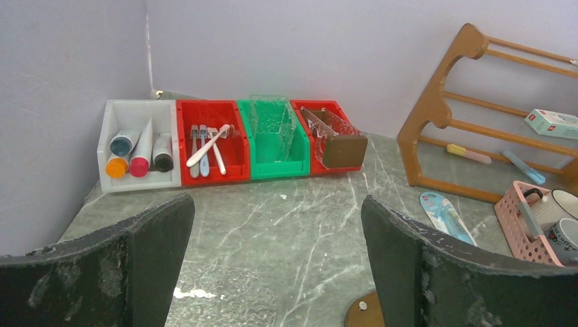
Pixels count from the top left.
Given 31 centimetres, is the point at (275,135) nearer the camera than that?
no
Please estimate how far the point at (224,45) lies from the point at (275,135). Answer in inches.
9 inches
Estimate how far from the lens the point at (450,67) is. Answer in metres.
0.62 metres
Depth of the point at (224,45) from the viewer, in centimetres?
66 centimetres
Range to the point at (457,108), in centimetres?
67 centimetres
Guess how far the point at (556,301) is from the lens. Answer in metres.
0.04 metres
